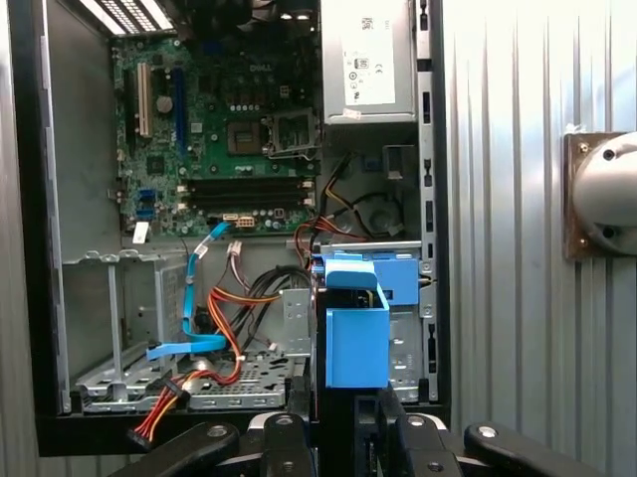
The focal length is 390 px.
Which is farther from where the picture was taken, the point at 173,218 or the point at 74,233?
the point at 173,218

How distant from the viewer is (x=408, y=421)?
113 millimetres

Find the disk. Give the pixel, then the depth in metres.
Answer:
(355, 342), 0.123 metres

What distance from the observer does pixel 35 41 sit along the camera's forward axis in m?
0.323

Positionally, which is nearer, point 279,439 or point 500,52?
point 279,439

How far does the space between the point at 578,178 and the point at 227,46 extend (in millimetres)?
456

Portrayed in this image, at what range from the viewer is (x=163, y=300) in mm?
368

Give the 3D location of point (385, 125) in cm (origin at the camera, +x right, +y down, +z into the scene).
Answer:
(6.0, -10.6, 35.1)

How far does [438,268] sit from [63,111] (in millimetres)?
386

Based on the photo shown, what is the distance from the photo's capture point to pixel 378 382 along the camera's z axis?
0.404 feet

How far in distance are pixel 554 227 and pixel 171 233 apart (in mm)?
486

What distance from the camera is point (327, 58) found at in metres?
0.338

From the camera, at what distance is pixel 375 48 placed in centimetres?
33.7

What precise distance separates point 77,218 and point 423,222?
1.119 ft

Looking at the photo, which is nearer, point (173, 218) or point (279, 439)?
point (279, 439)

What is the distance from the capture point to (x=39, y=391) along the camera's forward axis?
1.087 ft

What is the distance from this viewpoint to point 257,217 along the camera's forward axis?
18.88 inches

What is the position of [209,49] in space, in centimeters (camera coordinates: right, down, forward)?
(-13.1, -23.5, 47.1)
